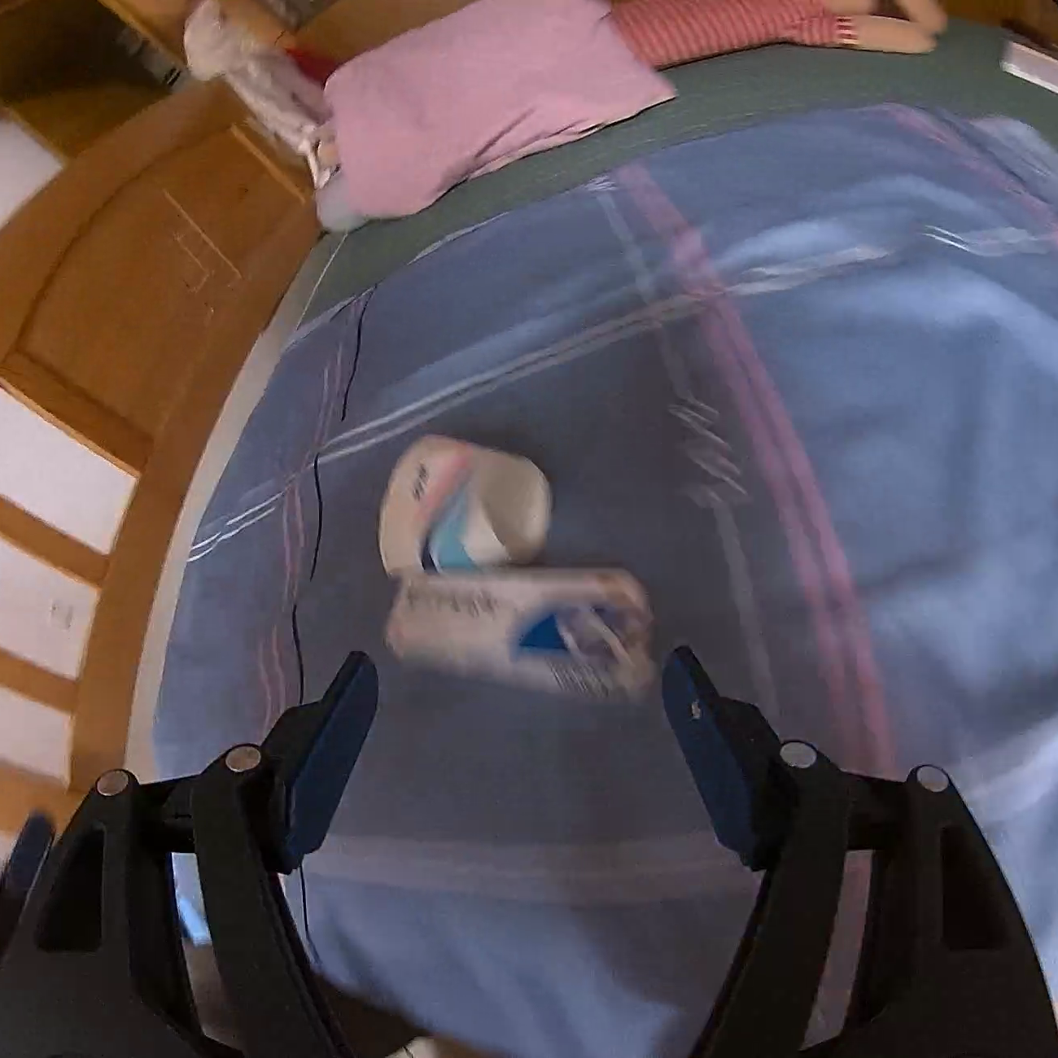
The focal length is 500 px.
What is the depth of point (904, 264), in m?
0.218
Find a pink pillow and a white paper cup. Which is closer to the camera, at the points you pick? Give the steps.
Pink pillow: at (456, 108), depth ≈ 52.3 cm
White paper cup: at (461, 504), depth ≈ 25.6 cm
Compare the depths: 25.6 < 52.3
Answer: white paper cup
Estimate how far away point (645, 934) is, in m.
0.158
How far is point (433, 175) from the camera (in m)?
0.575
